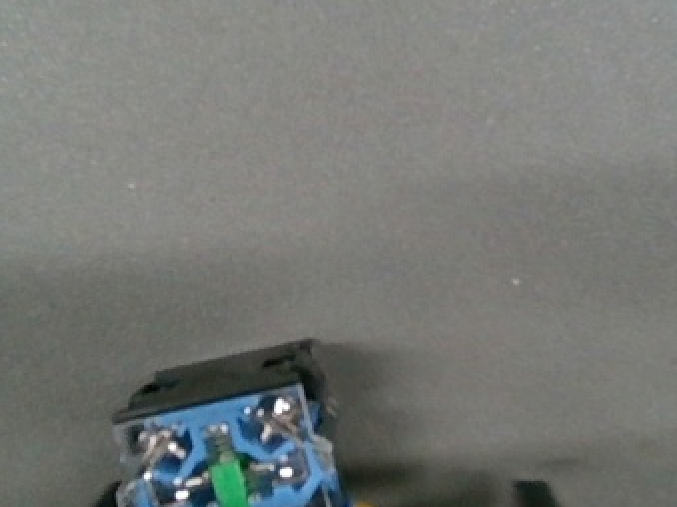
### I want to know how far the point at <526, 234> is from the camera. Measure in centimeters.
15.3 centimeters.

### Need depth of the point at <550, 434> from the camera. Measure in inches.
The camera is 6.3 inches from the point at <550, 434>.

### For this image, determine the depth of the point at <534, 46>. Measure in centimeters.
Its depth is about 14.6 centimeters.

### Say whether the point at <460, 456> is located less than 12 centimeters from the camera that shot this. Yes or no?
No.

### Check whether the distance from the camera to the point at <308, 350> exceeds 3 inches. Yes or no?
Yes.

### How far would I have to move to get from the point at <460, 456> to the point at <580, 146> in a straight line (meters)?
roughly 0.068 meters

